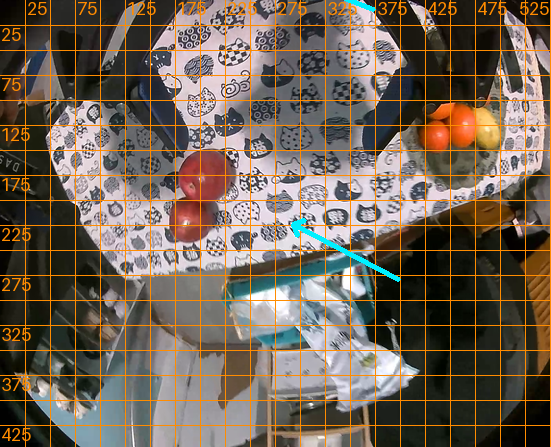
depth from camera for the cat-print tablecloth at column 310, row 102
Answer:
22.6 centimeters
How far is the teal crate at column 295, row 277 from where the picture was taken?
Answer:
43.2 centimeters
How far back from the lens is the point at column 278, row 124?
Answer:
25.0 centimeters
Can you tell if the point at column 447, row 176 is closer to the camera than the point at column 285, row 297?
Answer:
Yes
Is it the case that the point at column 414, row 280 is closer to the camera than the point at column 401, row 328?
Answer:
No
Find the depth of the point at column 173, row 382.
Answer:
110.1 centimeters
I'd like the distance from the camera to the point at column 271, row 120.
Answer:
24.8 centimeters
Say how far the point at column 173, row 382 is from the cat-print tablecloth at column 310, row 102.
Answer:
188.1 centimeters
